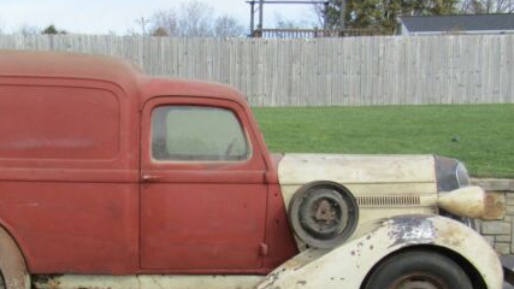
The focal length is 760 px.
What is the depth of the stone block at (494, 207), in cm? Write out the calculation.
Edge pixels: (494, 191), (494, 220)
Physical size ≈ 21.2 cm
Size in pixels = 220 - 191 = 29 px
Depth = focal length × physical size / size in pixels = 760 × 21.2 / 29 = 555.6 cm
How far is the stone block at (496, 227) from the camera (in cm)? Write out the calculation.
Edge pixels: (478, 228), (510, 226)
Physical size ≈ 36.2 cm
Size in pixels = √((510 - 478)² + (228 - 226)²) = 32 px
Depth = focal length × physical size / size in pixels = 760 × 36.2 / 32 = 859.8 cm
